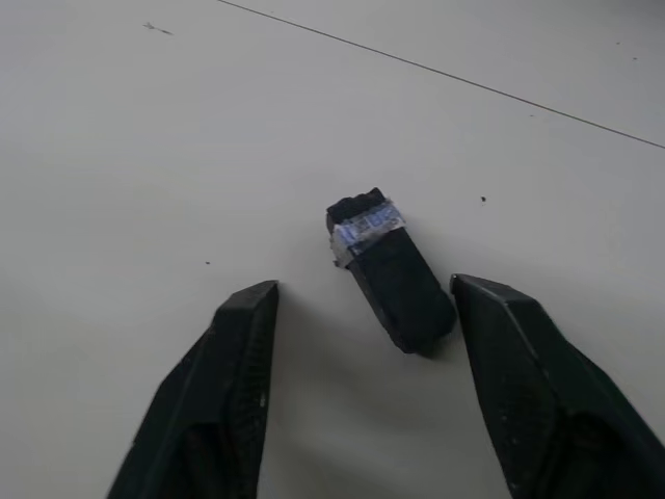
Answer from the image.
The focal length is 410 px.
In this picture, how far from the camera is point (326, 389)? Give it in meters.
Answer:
I'd say 0.092 m.
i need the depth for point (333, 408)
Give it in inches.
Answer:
The depth is 3.5 in.
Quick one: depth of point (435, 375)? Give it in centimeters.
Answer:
Approximately 9.4 cm.
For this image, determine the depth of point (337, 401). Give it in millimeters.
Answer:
About 90 mm from the camera.
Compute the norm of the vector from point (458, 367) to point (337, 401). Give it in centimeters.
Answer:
Estimated: 3.0 cm.
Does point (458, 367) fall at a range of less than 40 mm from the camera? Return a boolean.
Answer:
False
